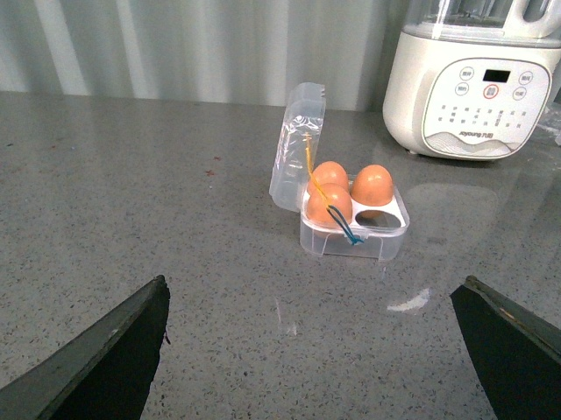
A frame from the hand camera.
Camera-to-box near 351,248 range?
roughly 31.5cm

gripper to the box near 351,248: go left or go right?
right

